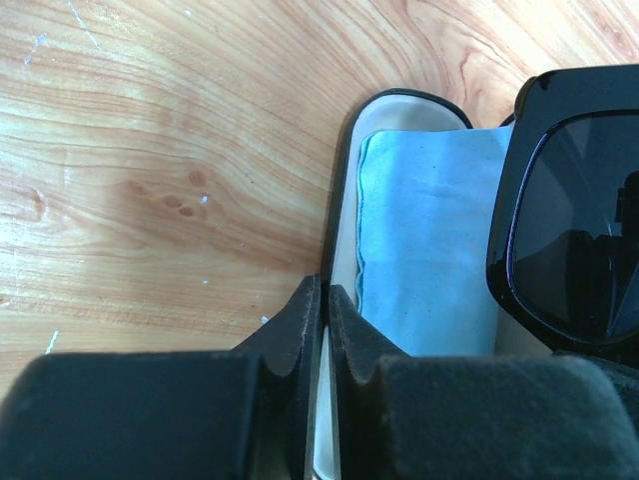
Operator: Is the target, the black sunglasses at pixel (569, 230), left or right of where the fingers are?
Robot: right
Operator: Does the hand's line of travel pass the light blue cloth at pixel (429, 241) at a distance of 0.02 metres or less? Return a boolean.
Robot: false
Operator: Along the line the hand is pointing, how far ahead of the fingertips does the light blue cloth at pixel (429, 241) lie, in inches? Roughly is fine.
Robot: 1 inch
